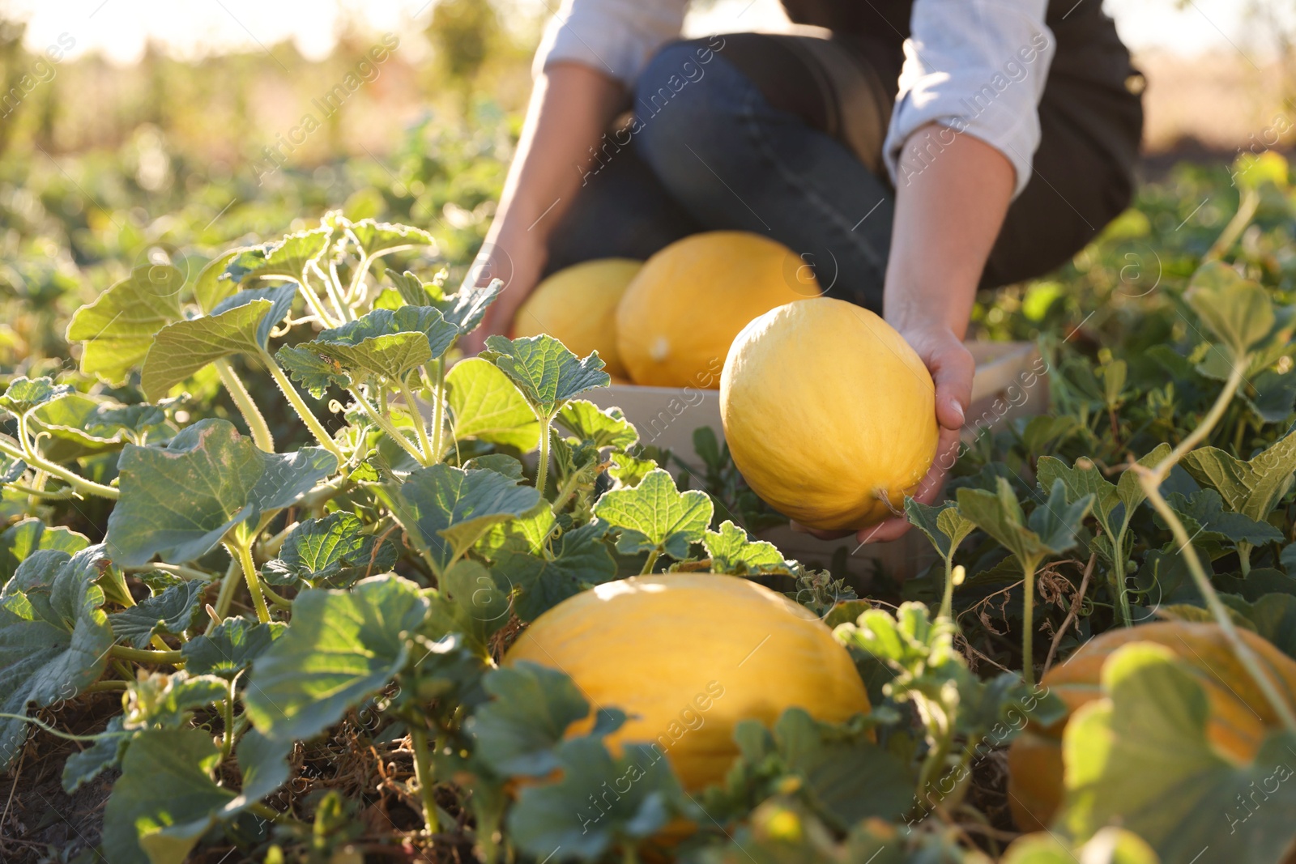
What's the as-the-crow-flies distance from the melon held in hand seen at [827, 414] to the green leaf seen at [202, 490]? [mm] Digits only.
426

How long is it, the ripe melon on ground seen at [693, 663]? [mm] Digits only.
202

How about the melon held in hand seen at [827, 414], does it exceed 68 millimetres across? Yes or no?
Yes

Where along the depth axis is the green leaf seen at [202, 490], counting from the camera? [mm] Digits only.
882

closest to cam between the melon held in hand seen at [827, 414] and the ripe melon on ground seen at [693, 663]?
ripe melon on ground

What is the length of the green leaf seen at [202, 490] at its widest or tallest, whichever is longer? [mm] Digits only.
145

